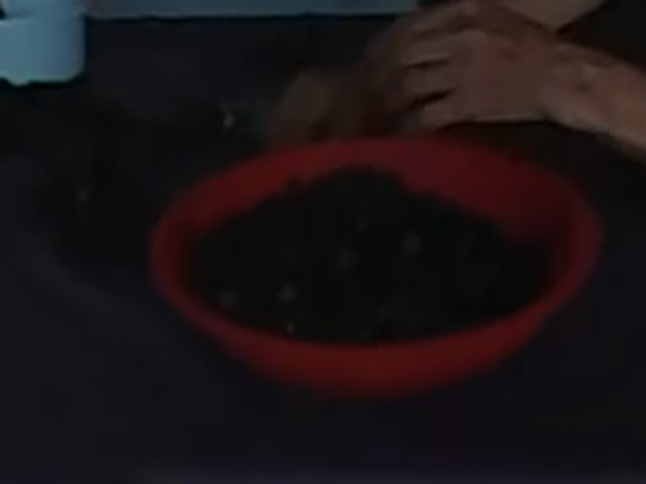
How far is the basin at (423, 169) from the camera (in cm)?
78.4
